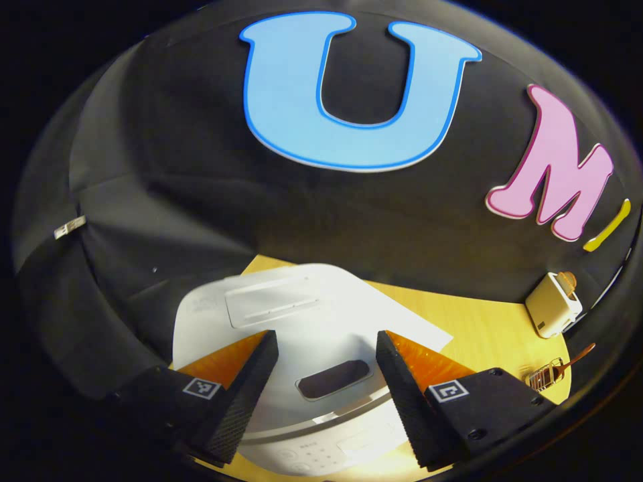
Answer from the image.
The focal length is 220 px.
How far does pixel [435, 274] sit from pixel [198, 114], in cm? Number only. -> 61.5
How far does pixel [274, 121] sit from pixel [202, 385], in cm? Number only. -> 33.1
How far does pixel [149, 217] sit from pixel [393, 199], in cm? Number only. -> 55.3
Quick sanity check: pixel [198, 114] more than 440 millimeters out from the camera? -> no
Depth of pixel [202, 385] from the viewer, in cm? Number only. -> 6.4
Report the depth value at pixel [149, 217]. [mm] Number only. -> 410
